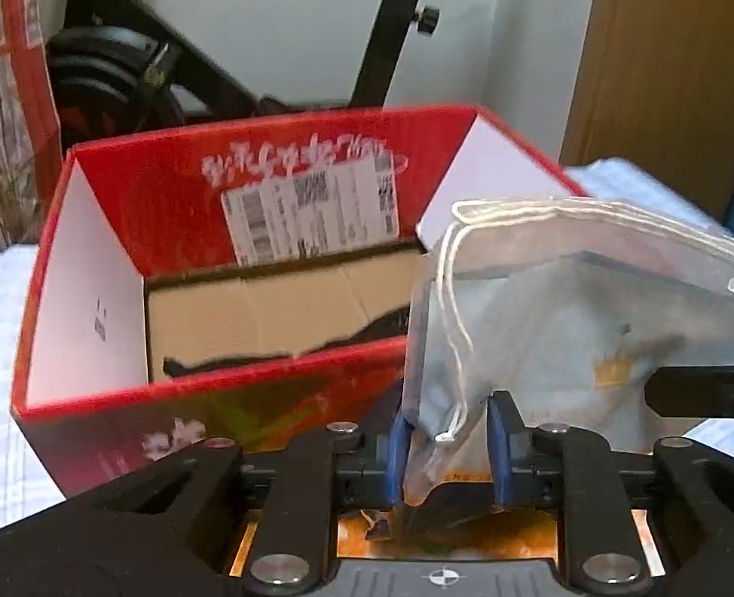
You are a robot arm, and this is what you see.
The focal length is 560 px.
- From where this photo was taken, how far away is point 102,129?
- About 96.8 centimeters.
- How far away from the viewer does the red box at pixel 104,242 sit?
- About 34.1 centimeters.
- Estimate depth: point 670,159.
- About 73.0 centimeters.
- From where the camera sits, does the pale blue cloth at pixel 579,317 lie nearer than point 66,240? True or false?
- True.
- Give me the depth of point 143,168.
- About 35.1 centimeters.
